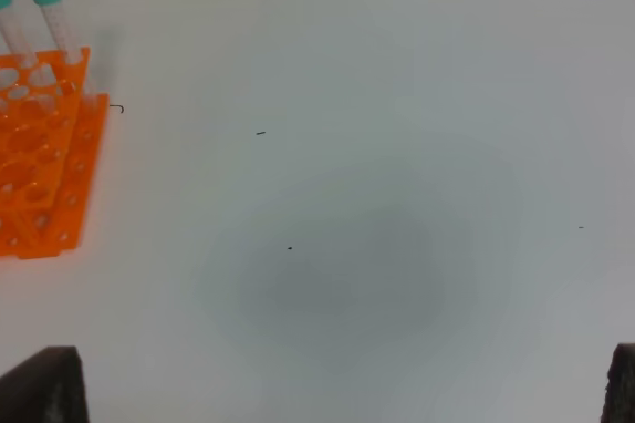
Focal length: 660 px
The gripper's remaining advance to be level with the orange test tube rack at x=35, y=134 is 384 millimetres.
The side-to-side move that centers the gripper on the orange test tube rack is 212 millimetres to the left.
